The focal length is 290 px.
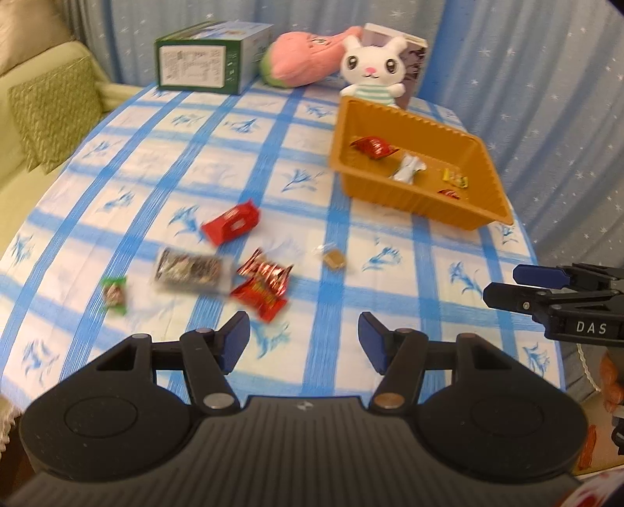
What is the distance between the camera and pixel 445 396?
0.057 meters

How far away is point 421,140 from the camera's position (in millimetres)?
468

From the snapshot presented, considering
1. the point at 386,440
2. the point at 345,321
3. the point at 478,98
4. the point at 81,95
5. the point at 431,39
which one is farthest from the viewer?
the point at 81,95

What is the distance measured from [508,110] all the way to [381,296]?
2.441 ft

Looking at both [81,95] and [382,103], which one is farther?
[81,95]

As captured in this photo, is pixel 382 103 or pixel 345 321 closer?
pixel 345 321

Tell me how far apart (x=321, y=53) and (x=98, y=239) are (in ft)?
1.809

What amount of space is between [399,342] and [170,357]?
7.9 cm

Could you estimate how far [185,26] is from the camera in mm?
771

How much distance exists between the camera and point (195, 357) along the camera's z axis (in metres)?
0.079

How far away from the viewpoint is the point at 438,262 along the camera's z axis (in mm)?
349

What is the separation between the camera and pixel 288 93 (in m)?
0.578

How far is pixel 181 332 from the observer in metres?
0.252

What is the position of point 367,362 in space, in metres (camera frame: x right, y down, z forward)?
(0.061, 0.111, 0.261)

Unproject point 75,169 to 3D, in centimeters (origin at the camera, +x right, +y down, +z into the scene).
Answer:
(-37.7, -12.8, 35.7)

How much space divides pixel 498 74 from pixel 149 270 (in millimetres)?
893

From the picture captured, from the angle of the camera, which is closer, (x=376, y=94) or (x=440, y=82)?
(x=376, y=94)

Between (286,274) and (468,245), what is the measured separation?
27.0 cm

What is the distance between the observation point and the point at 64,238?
28.5 centimetres

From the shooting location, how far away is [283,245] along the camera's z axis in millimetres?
332

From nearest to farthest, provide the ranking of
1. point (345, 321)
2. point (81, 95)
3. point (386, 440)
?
1. point (386, 440)
2. point (345, 321)
3. point (81, 95)

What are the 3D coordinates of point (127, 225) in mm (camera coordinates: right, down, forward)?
(-221, -27, 315)

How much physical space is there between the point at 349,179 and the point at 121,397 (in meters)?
0.343
